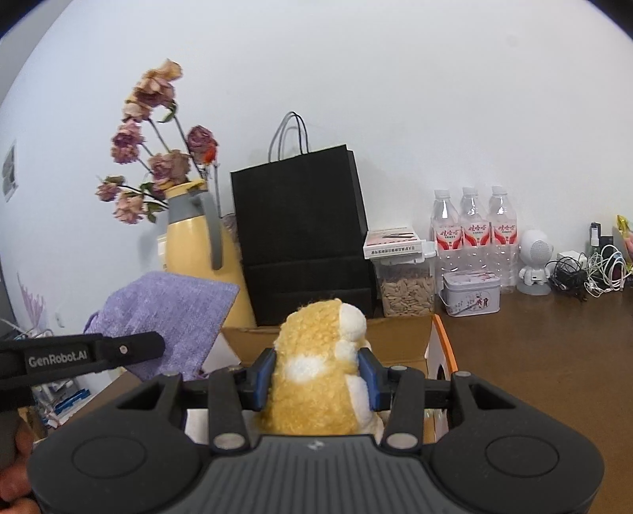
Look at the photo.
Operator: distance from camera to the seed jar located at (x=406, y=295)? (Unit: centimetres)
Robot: 51.5 cm
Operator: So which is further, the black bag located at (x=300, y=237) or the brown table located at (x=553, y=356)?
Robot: the black bag
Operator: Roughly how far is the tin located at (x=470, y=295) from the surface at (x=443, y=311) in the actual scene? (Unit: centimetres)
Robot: 6.7 cm
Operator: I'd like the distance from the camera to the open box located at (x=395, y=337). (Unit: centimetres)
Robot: 38.8 cm
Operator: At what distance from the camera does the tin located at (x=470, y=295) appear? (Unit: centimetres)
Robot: 47.7 cm
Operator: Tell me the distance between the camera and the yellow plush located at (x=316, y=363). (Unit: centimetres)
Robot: 11.9 cm
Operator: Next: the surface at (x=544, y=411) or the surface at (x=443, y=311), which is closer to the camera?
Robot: the surface at (x=544, y=411)
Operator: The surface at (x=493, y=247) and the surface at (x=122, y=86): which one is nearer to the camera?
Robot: the surface at (x=493, y=247)
